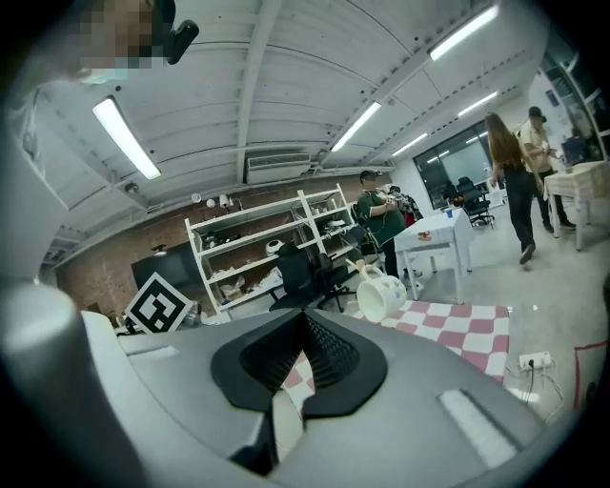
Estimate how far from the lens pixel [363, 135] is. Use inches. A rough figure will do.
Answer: 111
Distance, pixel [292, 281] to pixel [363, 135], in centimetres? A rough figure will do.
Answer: 350
